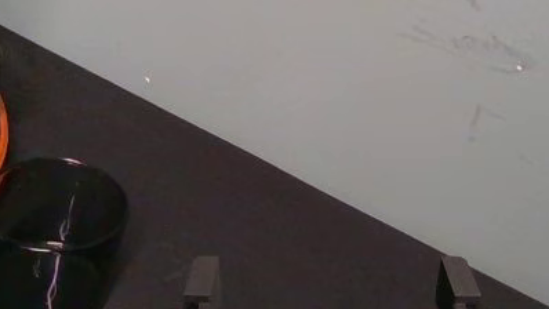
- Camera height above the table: 23.9 centimeters.
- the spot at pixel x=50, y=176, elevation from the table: 4.7 centimeters.
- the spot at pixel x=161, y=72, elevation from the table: 2.3 centimeters.
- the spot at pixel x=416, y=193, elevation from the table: 2.5 centimeters.
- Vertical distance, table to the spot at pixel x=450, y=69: 12.7 centimeters.
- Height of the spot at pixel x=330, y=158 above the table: 1.9 centimeters.
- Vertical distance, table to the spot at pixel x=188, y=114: 0.0 centimeters.
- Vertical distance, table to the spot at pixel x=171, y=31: 6.1 centimeters.
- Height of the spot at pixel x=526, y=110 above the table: 12.2 centimeters.
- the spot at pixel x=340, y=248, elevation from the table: 0.0 centimeters.
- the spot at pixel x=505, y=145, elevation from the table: 9.2 centimeters.
